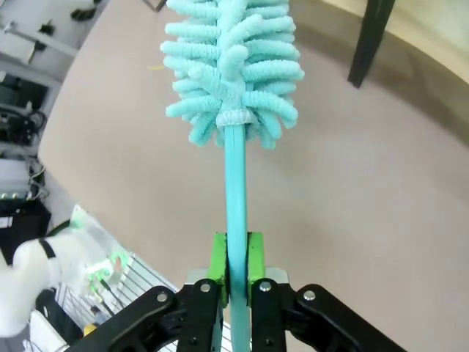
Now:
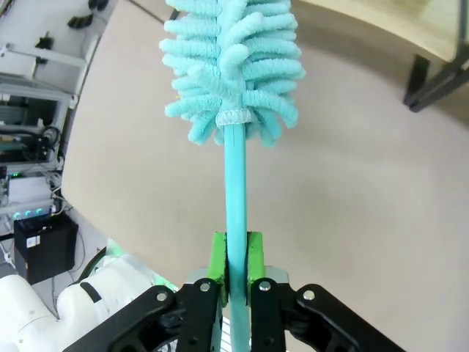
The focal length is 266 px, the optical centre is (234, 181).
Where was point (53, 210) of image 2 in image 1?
[29, 196]
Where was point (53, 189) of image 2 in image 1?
[31, 175]
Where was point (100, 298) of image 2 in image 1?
[54, 255]
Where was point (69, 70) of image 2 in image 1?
[64, 59]
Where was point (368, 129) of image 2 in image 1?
[315, 103]
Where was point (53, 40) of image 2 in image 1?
[54, 29]
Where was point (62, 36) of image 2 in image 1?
[63, 26]
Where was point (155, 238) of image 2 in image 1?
[114, 198]
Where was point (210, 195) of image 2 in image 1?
[167, 157]
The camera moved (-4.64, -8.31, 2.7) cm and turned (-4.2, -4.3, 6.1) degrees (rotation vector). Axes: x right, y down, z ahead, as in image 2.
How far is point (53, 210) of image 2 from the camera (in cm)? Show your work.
Same point in image 1: (29, 196)
Lens distortion: too large to triangulate
Depth by eye ~ 179.0 cm
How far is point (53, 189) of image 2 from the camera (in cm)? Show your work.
Same point in image 1: (31, 175)
Lens distortion: too large to triangulate
Depth by eye ~ 177.7 cm
